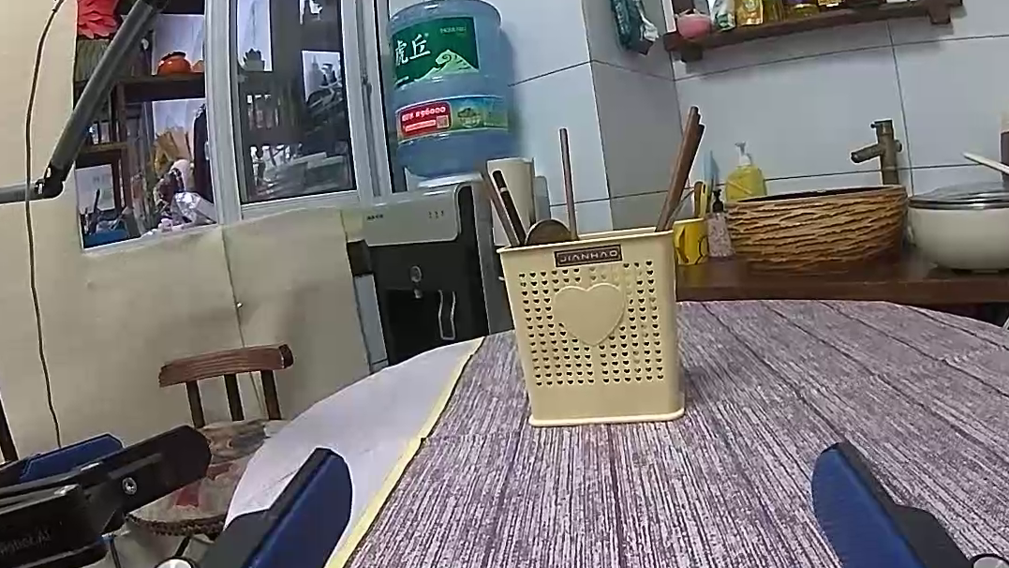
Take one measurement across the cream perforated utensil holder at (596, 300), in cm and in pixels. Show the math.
True span ≈ 13.1 cm
Opposite edges: (516, 335), (676, 322)
Span in pixels = √((676 − 516)² + (335 − 322)²) = 161 px
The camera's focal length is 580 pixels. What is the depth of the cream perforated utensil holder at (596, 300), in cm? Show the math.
Distance from the camera = focal length × true span / span in pixels = 580 × 13.1 / 161 = 47.2 cm
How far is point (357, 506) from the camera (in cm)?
36.4
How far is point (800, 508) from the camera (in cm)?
29.9
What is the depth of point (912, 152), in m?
1.17
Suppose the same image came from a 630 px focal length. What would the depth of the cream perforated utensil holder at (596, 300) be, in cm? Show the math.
Distance from the camera = focal length × true span / span in pixels = 630 × 13.1 / 161 = 51.3 cm
